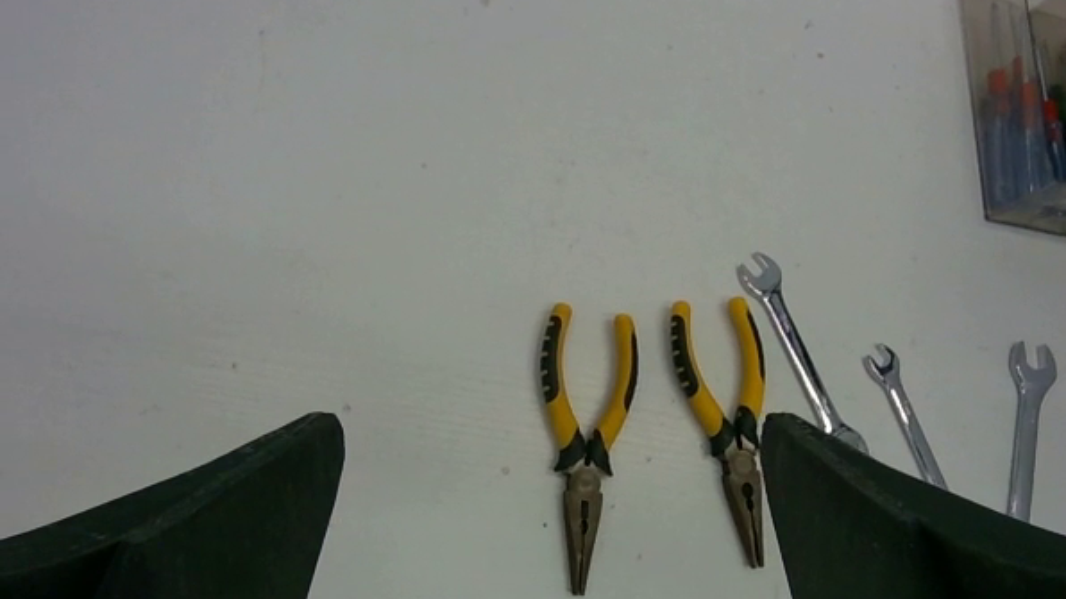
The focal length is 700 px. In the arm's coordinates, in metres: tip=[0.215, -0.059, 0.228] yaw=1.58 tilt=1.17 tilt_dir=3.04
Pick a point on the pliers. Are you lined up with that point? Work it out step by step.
Pliers: at (585, 471)
Spot straight below the gripper: (451, 499)
Error right in the picture: about 0.070 m
Error up in the picture: about 0.015 m
Picture right, in the arm's axes = (cos(yaw), sin(yaw)) = (cos(1.58), sin(1.58)) = (-0.009, 1.000)
Picture up, in the arm's axes = (-sin(yaw), cos(yaw)) = (-1.000, -0.009)
Move = error right * picture right + error up * picture up = 0.070 * (-0.009, 1.000) + 0.015 * (-1.000, -0.009) = (-0.016, 0.070) m
Goal = tip + move = (0.215, -0.059) + (-0.016, 0.070) = (0.199, 0.011) m
Distance to move = sqrt((-0.016)^2 + 0.070^2) = 0.072 m
Lined up (within 0.02 m)? 0.072 >= 0.02, so no
